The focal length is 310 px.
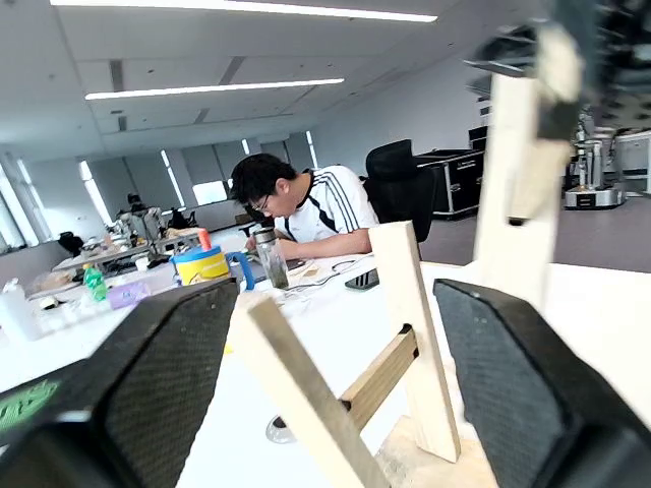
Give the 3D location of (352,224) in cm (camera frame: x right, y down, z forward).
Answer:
(7.2, -14.6, 108.1)

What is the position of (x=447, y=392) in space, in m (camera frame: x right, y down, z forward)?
(0.099, 0.110, 0.267)

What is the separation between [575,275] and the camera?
59.5cm

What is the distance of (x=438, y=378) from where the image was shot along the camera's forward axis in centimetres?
26.3

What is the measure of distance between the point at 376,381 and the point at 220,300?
0.163 m

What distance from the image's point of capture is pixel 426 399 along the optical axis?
27.0 cm

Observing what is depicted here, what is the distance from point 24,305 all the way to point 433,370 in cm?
116.2

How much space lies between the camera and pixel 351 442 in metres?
0.167

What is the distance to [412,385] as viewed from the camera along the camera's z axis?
27.7 centimetres

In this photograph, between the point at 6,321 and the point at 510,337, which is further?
the point at 6,321

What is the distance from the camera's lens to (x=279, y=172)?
1.120m

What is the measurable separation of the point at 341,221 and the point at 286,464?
862mm

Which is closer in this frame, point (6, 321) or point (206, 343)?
point (206, 343)

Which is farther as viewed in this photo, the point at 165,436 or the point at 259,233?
the point at 259,233

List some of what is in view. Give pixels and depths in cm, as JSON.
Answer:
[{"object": "leaning leg", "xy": [305, 408], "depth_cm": 15.4}]

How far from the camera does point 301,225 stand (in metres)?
1.252

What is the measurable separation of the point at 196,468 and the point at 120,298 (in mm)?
922

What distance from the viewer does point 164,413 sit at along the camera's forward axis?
61 millimetres
